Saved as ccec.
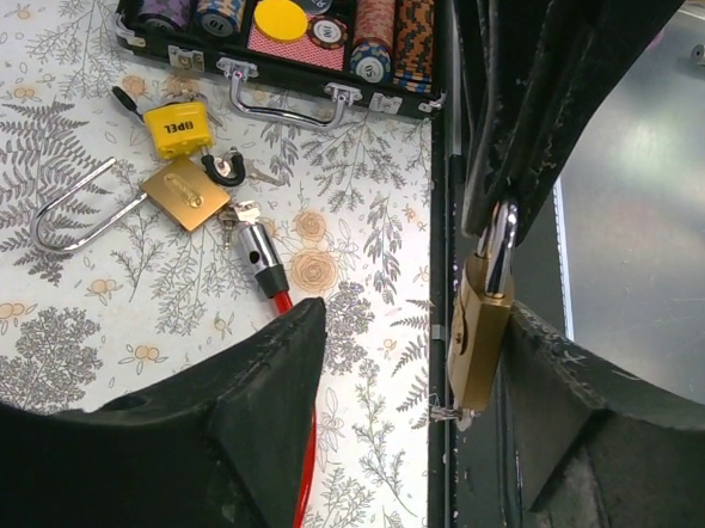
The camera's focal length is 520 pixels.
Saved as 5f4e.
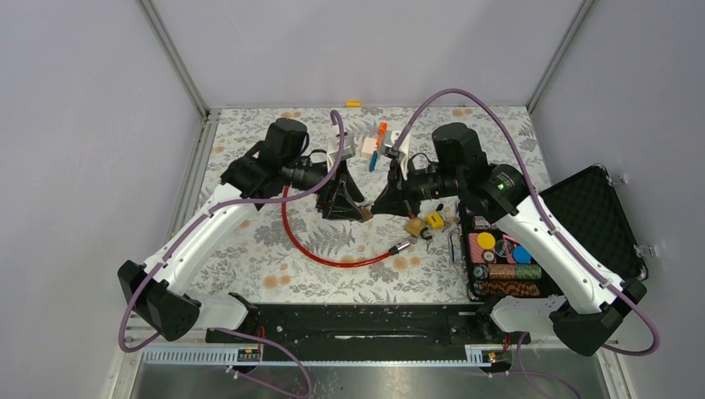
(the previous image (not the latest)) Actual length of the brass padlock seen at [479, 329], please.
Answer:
Approx. 2.1 inches
